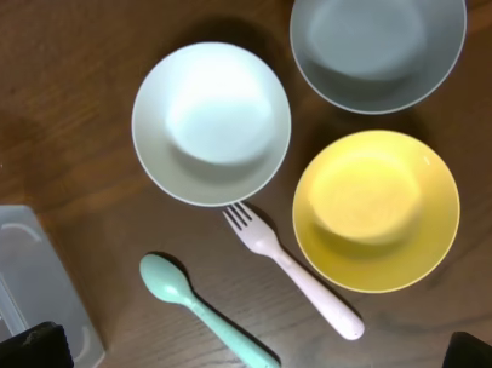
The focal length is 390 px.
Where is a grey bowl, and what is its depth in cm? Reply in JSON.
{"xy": [377, 47], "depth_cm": 31.3}
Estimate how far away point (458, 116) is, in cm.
31.4
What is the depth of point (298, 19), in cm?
29.4
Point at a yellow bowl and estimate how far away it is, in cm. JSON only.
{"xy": [377, 195], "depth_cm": 32.6}
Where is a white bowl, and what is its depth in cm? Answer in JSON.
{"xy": [212, 121], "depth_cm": 33.4}
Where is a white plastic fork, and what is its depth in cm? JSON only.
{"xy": [256, 234], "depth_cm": 33.4}
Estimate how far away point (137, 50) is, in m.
0.336
